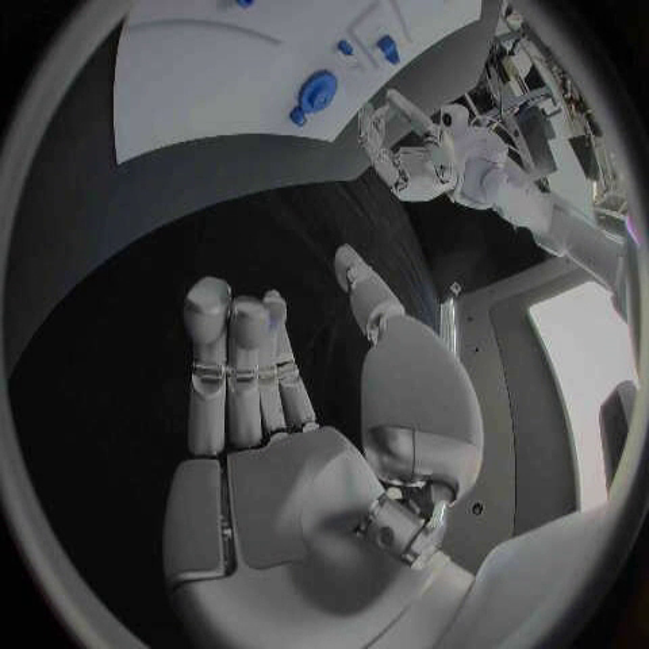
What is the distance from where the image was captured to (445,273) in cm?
277.2

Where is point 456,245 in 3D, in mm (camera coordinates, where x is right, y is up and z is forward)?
(2318, 1072, 2454)

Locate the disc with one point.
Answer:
(313, 96)

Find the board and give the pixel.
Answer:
[215, 69]

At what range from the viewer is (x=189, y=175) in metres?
0.18

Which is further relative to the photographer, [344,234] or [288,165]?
[344,234]

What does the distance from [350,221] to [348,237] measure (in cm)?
15.5

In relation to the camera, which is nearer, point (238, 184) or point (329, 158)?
point (238, 184)

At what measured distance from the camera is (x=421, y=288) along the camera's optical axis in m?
2.12

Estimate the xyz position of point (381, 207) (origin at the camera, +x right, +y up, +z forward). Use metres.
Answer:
(0.653, 0.984, 1.693)

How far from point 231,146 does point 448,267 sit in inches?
138.67

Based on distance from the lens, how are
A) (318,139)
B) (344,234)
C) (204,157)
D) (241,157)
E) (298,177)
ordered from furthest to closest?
(344,234) > (298,177) > (318,139) > (241,157) > (204,157)

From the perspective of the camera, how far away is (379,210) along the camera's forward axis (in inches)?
64.19

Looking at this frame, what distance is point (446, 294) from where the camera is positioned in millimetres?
2895

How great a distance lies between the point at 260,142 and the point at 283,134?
0.04m

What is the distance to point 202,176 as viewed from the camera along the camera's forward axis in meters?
0.20

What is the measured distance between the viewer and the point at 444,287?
2.88 metres

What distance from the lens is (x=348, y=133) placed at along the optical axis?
0.34 metres

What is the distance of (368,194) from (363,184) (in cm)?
9.1
